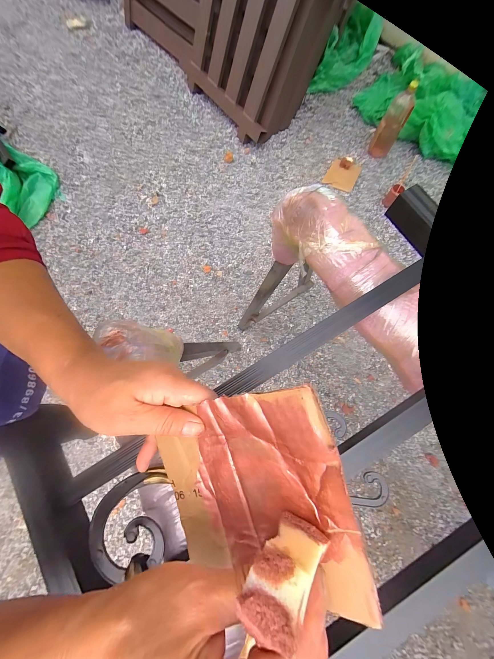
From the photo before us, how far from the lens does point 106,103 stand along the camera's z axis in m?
1.088

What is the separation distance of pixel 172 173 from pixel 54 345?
1188 mm

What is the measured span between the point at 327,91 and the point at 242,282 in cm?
136.2

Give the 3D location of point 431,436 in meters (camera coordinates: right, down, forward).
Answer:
(0.698, 0.402, 0.868)

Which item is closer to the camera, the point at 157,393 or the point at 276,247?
the point at 157,393

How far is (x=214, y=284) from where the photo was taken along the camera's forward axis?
3.273ft

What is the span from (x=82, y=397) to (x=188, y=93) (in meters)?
1.535

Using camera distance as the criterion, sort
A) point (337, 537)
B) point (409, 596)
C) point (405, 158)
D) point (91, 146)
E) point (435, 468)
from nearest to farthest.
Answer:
point (337, 537) < point (409, 596) < point (435, 468) < point (91, 146) < point (405, 158)

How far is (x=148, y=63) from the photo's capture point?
113.5 centimetres

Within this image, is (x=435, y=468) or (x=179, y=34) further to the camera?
(x=179, y=34)

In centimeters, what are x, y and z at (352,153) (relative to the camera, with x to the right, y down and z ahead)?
(56.1, -93.9, 122.7)

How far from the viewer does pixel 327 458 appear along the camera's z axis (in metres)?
0.147

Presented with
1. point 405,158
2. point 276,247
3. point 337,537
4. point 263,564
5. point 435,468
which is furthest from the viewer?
point 405,158

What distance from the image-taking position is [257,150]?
3.887 feet

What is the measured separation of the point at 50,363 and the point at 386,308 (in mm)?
382

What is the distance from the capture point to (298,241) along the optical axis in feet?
1.259

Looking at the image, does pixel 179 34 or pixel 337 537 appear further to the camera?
pixel 179 34

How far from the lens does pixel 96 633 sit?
123 mm

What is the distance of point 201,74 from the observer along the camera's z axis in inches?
42.74

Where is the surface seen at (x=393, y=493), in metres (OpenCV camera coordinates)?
(0.524, 0.586, 0.822)

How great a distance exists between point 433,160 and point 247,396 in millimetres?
1665

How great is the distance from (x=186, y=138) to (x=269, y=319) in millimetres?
985

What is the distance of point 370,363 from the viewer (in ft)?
3.071
